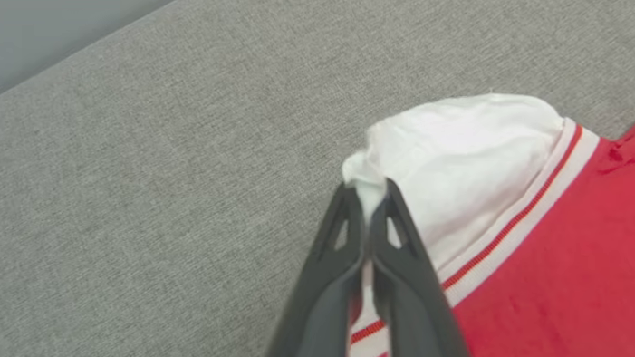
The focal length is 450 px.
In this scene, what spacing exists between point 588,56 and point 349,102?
11.7 cm

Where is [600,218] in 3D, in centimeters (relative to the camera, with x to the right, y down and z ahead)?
(11.7, 1.7, 17.4)

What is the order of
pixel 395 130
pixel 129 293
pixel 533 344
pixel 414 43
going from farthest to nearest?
pixel 414 43
pixel 129 293
pixel 533 344
pixel 395 130

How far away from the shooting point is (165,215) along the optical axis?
0.646 feet

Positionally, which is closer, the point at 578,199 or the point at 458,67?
the point at 578,199

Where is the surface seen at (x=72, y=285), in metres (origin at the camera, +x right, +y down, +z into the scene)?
(-0.102, 0.045, 0.192)

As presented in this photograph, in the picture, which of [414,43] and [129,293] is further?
[414,43]

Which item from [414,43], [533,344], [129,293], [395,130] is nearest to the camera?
[395,130]

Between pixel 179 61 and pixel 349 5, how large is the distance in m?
0.091

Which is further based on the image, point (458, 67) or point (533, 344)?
point (458, 67)

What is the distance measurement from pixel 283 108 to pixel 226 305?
9.0cm

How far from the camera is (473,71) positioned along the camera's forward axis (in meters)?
0.203

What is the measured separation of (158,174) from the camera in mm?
204

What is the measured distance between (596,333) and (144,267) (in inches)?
7.21

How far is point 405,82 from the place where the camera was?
205 mm

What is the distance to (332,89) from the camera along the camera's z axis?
208mm

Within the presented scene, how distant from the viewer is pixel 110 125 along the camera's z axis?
0.217 m

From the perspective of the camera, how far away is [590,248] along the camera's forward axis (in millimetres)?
171

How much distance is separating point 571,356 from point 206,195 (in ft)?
0.529

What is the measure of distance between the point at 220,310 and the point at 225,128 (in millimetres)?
81

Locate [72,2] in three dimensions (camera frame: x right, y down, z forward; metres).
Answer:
(-0.224, -0.162, 0.411)

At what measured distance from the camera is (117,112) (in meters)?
0.220

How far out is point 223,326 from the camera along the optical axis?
17.9cm
